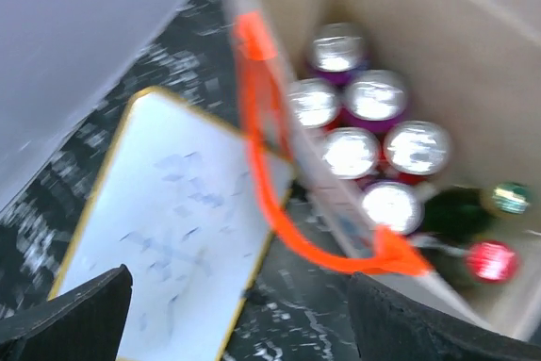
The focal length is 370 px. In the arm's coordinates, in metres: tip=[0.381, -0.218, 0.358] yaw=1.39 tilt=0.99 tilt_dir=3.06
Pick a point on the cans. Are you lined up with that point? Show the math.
Cans: at (352, 151)
Where the gripper would land, going straight down: (281, 272)
Error right in the image ≈ 0.077 m
Error up in the image ≈ 0.122 m
Image right, in the arm's axes = (cos(yaw), sin(yaw)) = (cos(1.39), sin(1.39)) = (0.180, 0.984)
Image up, in the arm's axes = (-sin(yaw), cos(yaw)) = (-0.984, 0.180)
Move = error right × image right + error up × image up = 0.077 × (0.180, 0.984) + 0.122 × (-0.984, 0.180) = (-0.106, 0.098) m
New position = tip + move = (0.381, -0.218) + (-0.106, 0.098) = (0.275, -0.120) m
Distance to move = √((-0.106)² + 0.098²) = 0.144 m
Lined up (within 0.02 m)? 0.144 ≥ 0.02, so no
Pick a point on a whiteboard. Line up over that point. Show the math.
Whiteboard: at (172, 245)
Where the gripper would land, going straight down: (281, 272)
Error right in the image ≈ -0.119 m
Error up in the image ≈ 0.030 m
Image right, in the arm's axes = (cos(yaw), sin(yaw)) = (cos(1.39), sin(1.39)) = (0.180, 0.984)
Image up, in the arm's axes = (-sin(yaw), cos(yaw)) = (-0.984, 0.180)
Move = error right × image right + error up × image up = -0.119 × (0.180, 0.984) + 0.030 × (-0.984, 0.180) = (-0.051, -0.112) m
New position = tip + move = (0.381, -0.218) + (-0.051, -0.112) = (0.330, -0.330) m
Distance to move = √((-0.051)² + (-0.112)²) = 0.123 m
Lined up before the move (within 0.02 m)? 0.123 ≥ 0.02, so no
